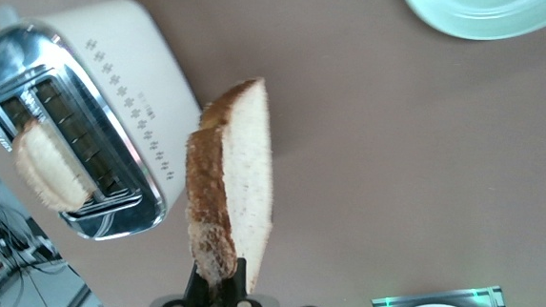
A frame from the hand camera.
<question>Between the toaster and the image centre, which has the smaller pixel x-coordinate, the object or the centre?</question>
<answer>The object</answer>
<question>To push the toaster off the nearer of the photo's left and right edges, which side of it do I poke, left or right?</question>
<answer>Right</answer>
